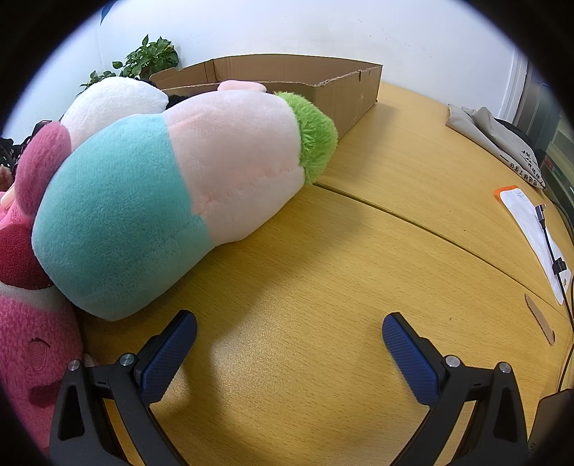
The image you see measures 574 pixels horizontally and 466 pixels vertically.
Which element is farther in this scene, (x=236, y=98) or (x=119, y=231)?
(x=236, y=98)

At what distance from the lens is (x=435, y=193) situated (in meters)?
0.182

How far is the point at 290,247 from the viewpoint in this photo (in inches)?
5.63

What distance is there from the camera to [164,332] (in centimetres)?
8.1

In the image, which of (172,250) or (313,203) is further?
(313,203)

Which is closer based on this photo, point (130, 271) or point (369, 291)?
point (130, 271)

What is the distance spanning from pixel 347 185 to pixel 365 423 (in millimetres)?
175

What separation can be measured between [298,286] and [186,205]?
0.076 metres

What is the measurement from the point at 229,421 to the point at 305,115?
0.161m

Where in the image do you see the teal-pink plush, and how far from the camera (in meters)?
(172, 194), 0.077 meters

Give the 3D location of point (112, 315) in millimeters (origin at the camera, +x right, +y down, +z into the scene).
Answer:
(-86, 33, 79)

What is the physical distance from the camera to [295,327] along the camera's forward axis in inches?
4.39

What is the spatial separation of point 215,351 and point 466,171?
352mm

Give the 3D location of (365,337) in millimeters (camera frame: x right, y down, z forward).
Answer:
(42, 48, 107)

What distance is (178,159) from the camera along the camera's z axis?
7.5 centimetres

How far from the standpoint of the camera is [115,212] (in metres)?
0.062

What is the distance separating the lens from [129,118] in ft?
0.227

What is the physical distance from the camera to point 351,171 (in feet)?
0.643
